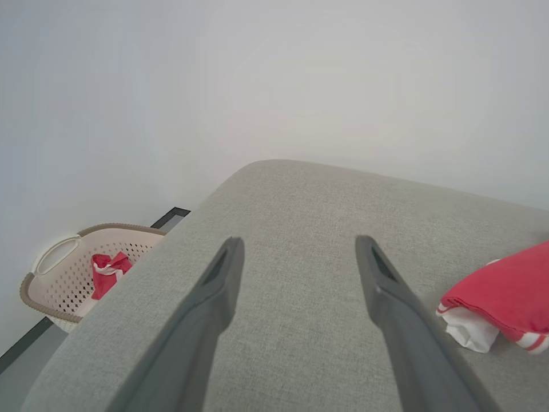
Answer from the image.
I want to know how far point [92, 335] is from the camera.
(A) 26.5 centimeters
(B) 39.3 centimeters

A

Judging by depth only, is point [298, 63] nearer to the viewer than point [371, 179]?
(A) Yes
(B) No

B

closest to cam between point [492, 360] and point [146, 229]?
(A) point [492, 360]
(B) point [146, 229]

A

